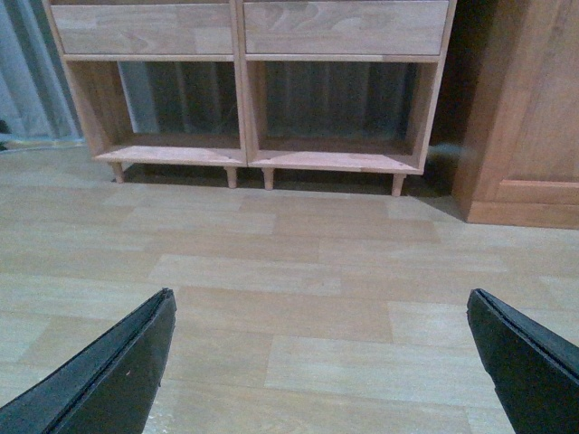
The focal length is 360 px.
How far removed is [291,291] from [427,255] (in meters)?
0.39

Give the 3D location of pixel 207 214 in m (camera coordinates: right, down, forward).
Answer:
(-0.256, -0.020, 1.133)

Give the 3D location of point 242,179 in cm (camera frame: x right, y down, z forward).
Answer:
(-17.5, -15.4, 133.5)

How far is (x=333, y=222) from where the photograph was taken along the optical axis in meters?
1.09

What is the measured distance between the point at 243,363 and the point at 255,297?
18.1 cm

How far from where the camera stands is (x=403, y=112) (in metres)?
1.44

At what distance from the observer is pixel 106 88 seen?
1.34 meters

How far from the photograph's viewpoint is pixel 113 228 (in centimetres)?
107.1

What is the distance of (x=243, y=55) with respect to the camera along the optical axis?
1073 mm

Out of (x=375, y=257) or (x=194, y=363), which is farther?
(x=375, y=257)

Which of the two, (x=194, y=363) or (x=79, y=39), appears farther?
(x=79, y=39)

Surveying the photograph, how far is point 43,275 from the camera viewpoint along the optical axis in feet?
2.96

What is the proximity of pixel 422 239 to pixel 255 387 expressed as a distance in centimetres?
63.0

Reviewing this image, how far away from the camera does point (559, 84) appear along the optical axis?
34.75 inches

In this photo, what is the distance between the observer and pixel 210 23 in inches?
40.69

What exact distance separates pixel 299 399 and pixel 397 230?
60.0cm

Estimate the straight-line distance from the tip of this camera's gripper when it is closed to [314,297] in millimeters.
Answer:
760

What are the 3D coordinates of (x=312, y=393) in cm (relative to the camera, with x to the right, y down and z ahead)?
(4.1, 30.6, 63.4)

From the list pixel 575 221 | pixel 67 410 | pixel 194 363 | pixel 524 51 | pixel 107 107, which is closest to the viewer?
pixel 67 410

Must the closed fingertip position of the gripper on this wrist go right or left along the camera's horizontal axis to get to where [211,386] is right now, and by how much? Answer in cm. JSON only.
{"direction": "left", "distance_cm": 14.8}

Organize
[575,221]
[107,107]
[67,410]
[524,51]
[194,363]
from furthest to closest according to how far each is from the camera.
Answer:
[107,107]
[575,221]
[524,51]
[194,363]
[67,410]

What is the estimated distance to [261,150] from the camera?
4.459 feet

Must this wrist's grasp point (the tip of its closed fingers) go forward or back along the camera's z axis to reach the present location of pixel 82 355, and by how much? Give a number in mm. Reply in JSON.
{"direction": "back", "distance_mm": 30}

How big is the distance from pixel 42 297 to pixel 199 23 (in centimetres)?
84.3

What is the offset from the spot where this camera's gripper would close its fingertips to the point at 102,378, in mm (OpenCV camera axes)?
(-43, 8, -32)

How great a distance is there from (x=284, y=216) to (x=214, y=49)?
54.4cm
